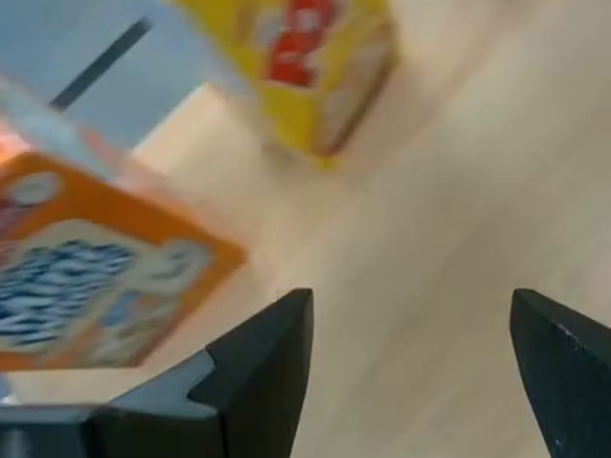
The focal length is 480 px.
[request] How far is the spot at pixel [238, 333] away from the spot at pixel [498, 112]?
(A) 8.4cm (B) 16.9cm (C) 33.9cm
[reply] (B)
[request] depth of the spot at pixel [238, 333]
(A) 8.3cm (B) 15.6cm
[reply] (A)
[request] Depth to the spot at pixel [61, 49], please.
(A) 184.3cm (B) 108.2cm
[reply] (A)
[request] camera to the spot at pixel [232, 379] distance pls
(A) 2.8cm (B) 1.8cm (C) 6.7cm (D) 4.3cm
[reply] (C)
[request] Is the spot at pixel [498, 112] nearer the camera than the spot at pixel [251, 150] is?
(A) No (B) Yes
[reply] (B)
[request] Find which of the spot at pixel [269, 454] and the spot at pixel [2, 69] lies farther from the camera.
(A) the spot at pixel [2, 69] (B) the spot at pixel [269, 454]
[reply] (A)
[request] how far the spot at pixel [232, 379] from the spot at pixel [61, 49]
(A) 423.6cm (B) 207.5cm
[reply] (B)
